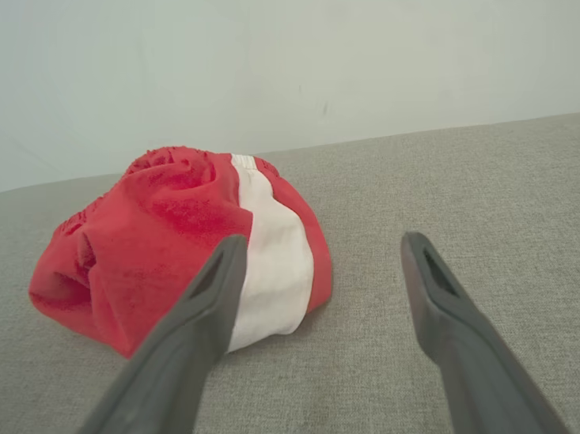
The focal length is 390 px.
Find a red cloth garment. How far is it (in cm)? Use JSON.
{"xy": [191, 196], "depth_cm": 19.5}
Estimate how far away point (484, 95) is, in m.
0.559
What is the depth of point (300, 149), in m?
0.450
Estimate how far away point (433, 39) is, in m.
0.530
